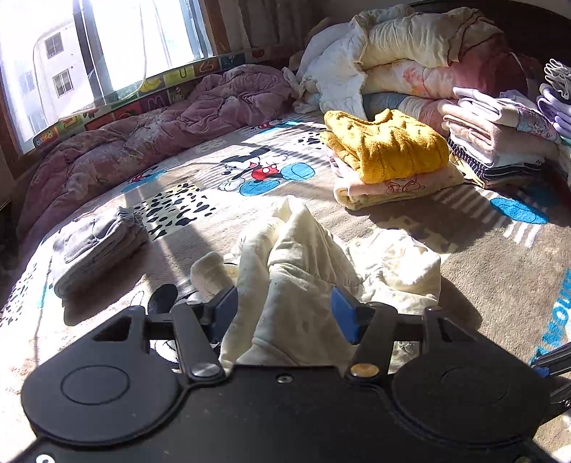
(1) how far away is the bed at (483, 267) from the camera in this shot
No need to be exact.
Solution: 11 inches
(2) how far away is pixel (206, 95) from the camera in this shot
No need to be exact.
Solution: 51 inches
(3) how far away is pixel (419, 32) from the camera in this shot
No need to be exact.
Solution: 22 inches
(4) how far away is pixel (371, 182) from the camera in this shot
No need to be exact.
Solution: 16 inches
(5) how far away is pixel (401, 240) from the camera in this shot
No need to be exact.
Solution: 13 inches
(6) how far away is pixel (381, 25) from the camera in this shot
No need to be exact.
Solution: 27 inches
